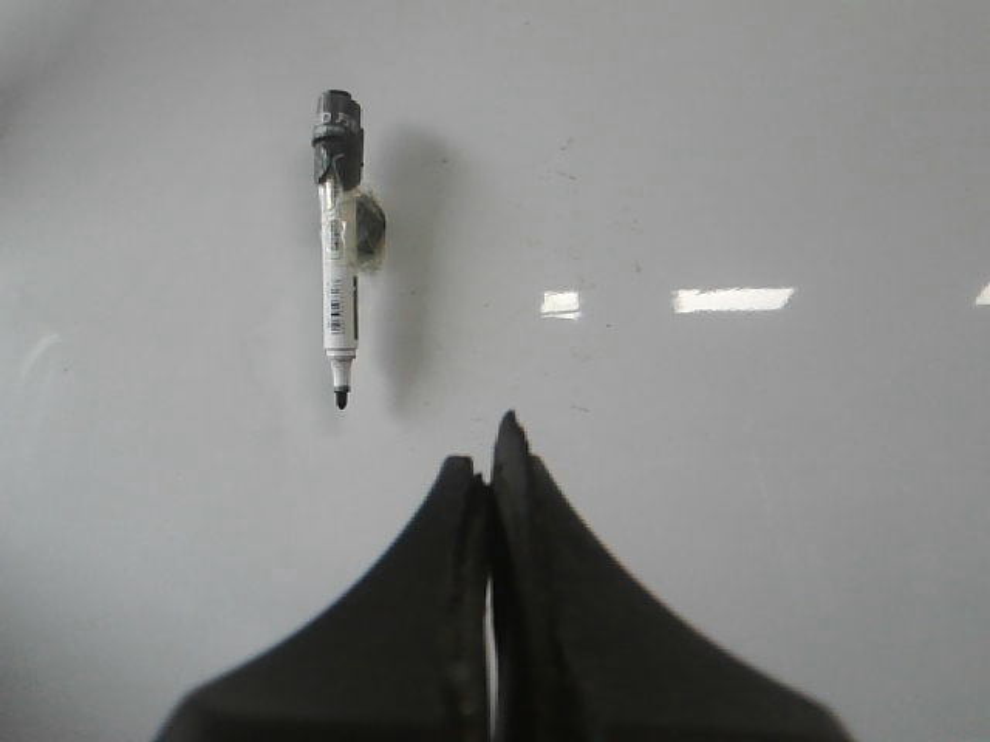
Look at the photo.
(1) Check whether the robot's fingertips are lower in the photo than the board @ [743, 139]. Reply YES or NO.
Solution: YES.
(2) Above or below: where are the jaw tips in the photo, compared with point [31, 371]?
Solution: The jaw tips appear below point [31, 371] in the photo.
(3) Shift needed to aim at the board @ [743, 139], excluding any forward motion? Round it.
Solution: The move is 5 inches to the right and 1 inch up.
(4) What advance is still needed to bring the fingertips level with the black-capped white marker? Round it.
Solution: 9 inches or so.
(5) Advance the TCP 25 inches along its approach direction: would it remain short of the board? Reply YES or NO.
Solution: NO.
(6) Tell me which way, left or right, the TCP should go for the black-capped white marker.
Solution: I'm going with left.
